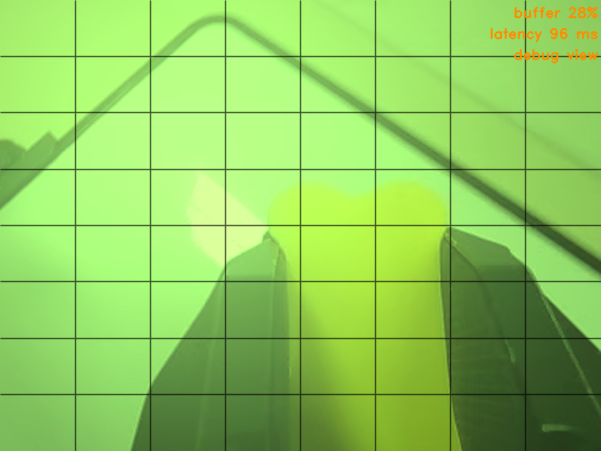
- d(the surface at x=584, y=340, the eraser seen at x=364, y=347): 3.3 cm
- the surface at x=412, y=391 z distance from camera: 9.3 cm
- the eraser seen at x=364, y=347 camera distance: 9.4 cm
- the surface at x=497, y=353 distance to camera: 7.1 cm
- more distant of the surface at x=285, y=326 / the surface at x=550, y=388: The surface at x=285, y=326
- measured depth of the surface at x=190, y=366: 7.0 cm
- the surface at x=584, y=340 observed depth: 7.1 cm
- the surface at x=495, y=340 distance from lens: 7.2 cm
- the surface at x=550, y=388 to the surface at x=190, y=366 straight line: 3.8 cm
